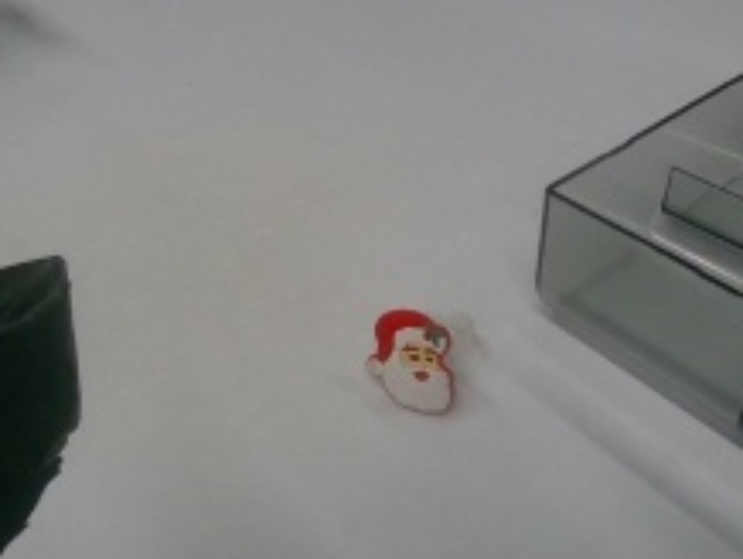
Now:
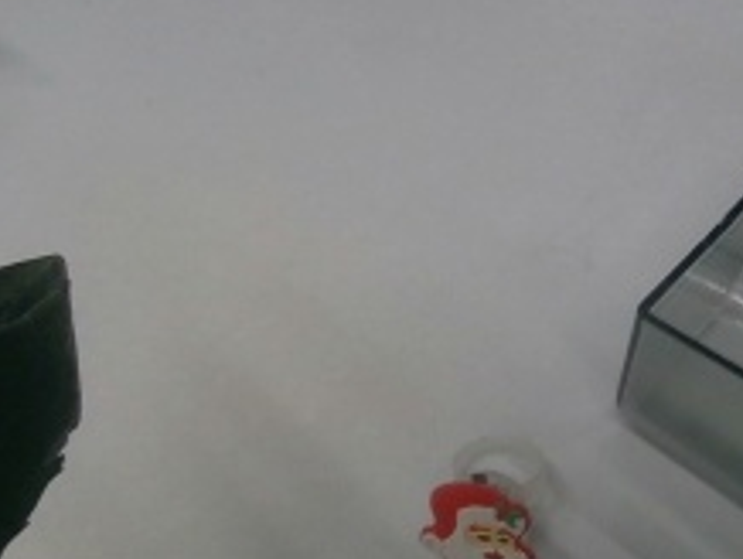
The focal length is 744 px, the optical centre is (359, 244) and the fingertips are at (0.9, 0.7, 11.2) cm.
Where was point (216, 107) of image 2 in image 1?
[243, 90]
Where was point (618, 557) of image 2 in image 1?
[525, 399]
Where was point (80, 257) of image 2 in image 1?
[118, 182]
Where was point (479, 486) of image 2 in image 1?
[413, 311]
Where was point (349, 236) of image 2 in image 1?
[339, 181]
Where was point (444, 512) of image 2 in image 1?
[385, 338]
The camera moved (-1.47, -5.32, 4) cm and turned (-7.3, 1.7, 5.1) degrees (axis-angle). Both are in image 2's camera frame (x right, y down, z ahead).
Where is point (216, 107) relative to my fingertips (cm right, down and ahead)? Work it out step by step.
In image 1: (243, 90)
Lens distortion: small
With the camera's turn undone = (243, 90) rotated by (7.3, -1.7, -5.1) degrees = (198, -1)
Shift in y = -1 − 107 = -108 px
Pixels from centre = -1 − 244 = -245 px
Depth = (focal length × move down − pixels from centre × move ahead) / shift = (744 × (-5.32) − (-245) × 4) / (-108) = (-3958.08 − (-980)) / (-108) = -2978.08 / (-108) = 27.6 cm
Right of the camera = (x − centre x) × depth / focal length = (216 − 359) × 27.6 / 744 = -5.3 cm
Down from the camera = (y − centre y) × depth / focal length = (107 − 244) × 27.6 / 744 = -5.1 cm
From the fingertips = (right, down, depth) − fingertips = (-5.3, -5.1, 27.6) − (0.9, 0.7, 11.2) = (-6.2, -5.8, 16.4) cm
Between the fingers? no
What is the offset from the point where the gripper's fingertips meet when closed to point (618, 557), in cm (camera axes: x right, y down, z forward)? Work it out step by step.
In image 1: (525, 399)
Lens distortion: small
With the camera's turn undone = (525, 399) rotated by (7.3, -1.7, -5.1) degrees = (508, 288)
Shift in y = 288 − 557 = -269 px
Pixels from centre = 288 − 244 = 44 px
Depth = (focal length × move down − pixels from centre × move ahead) / shift = (744 × (-5.32) − 44 × 4) / (-269) = (-3958.08 − 176) / (-269) = -4134.08 / (-269) = 15.4 cm
Right of the camera = (x − centre x) × depth / focal length = (618 − 359) × 15.4 / 744 = 5.4 cm
Down from the camera = (y − centre y) × depth / focal length = (557 − 244) × 15.4 / 744 = 6.5 cm
From the fingertips = (right, down, depth) − fingertips = (5.4, 6.5, 15.4) − (0.9, 0.7, 11.2) = (4.5, 5.8, 4.2) cm
Between the fingers? no
